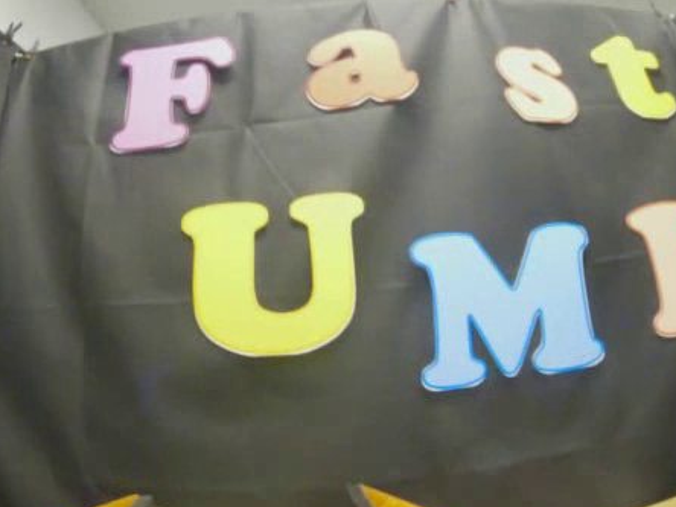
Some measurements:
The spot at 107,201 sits 98.9 cm from the camera.
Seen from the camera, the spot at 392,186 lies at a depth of 99.6 cm.
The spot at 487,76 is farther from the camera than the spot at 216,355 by 20.6 cm.
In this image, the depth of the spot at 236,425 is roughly 85.0 cm.
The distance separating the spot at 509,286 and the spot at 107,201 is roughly 88.0 cm.
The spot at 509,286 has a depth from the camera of 92.7 cm.
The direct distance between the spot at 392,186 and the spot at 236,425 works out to 62.0 cm.
